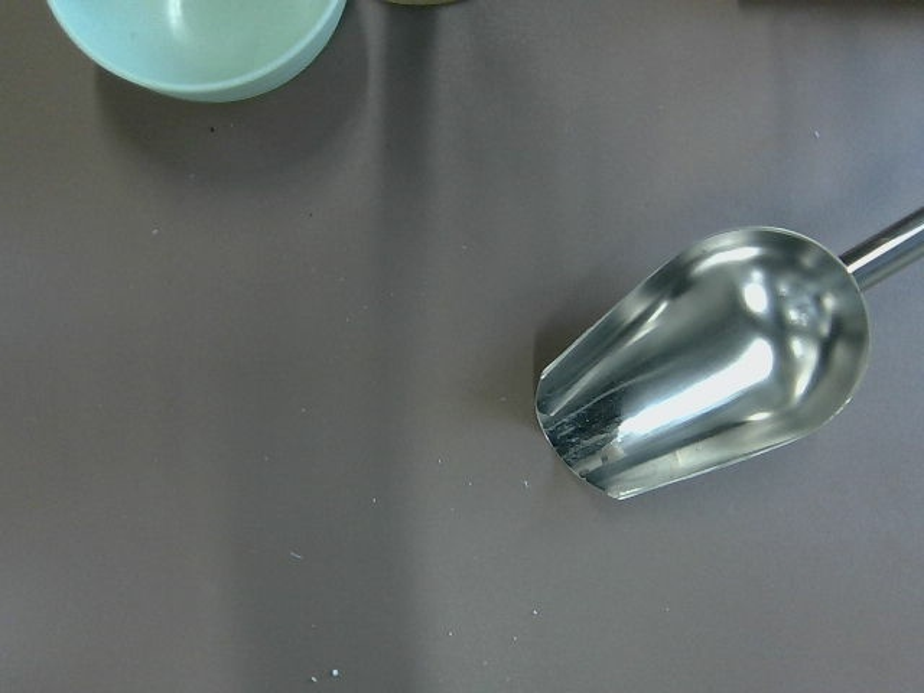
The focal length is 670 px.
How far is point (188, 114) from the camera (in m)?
0.334
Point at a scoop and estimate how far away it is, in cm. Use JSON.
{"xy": [706, 361], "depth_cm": 30.4}
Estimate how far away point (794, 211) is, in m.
0.331
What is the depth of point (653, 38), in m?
0.332
